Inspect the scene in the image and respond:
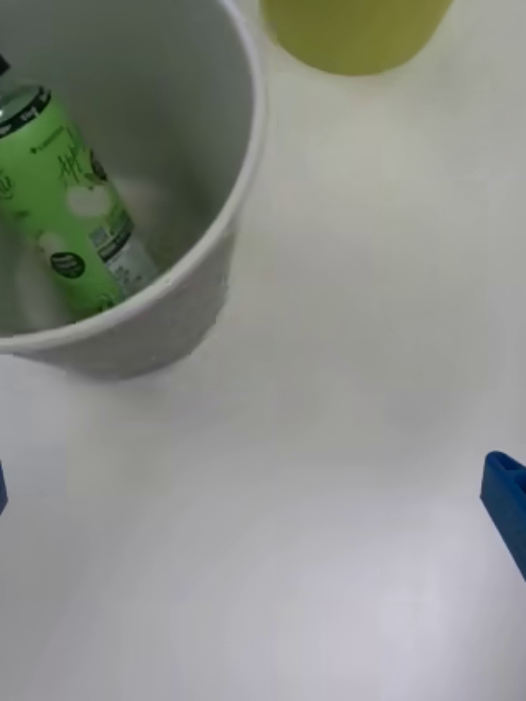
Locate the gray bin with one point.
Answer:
[241, 112]

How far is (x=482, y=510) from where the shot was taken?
0.45 m

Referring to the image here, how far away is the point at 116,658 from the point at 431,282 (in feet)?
1.10

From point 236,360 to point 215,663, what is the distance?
19.8cm

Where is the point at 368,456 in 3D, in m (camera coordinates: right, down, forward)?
(0.073, 0.072, 0.460)

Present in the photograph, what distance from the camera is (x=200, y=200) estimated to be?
0.47 metres

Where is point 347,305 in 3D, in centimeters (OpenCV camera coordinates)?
(6.2, -3.4, 48.1)

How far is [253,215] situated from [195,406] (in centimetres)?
15.2

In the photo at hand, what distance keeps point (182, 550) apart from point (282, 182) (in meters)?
0.28

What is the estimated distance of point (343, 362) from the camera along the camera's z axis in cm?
47.3

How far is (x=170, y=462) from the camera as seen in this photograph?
45.7 centimetres

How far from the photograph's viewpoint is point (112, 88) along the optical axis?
1.267 ft

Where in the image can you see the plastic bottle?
(50, 190)

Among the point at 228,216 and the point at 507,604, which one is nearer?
the point at 228,216

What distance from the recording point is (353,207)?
1.631 ft

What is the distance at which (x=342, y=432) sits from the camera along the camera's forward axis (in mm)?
463

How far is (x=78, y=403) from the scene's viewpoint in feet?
1.52

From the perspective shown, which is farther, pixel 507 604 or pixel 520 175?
pixel 520 175

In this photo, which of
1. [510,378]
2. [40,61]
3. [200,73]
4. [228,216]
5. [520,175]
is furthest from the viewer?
[520,175]
